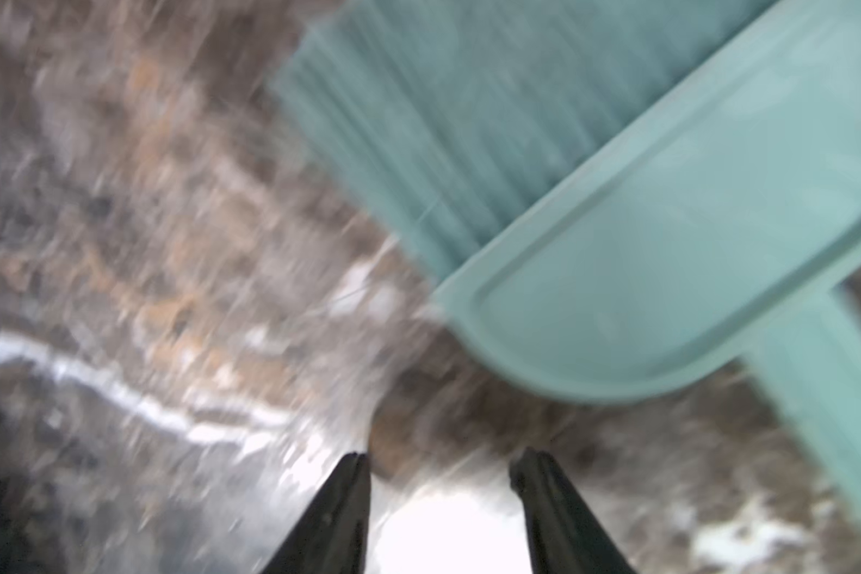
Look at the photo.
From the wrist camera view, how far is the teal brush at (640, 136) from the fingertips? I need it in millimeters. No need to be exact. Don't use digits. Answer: ninety-two millimetres
